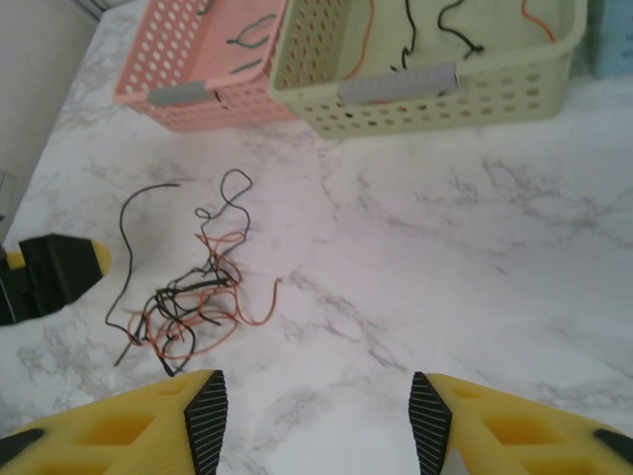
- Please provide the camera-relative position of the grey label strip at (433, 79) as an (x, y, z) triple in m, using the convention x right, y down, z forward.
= (0.072, -0.099, 0.240)
